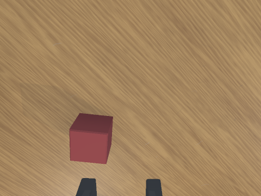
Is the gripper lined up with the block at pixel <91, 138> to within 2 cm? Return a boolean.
False
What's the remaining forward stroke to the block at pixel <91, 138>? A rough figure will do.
10 cm.
